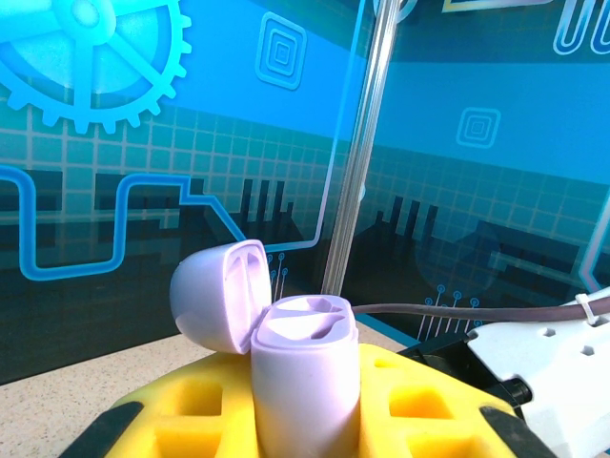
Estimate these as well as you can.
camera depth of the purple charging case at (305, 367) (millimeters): 61
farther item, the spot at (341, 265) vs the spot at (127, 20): spot at (341, 265)
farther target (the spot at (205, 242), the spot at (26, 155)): spot at (205, 242)
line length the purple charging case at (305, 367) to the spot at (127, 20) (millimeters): 576
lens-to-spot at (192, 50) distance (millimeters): 565
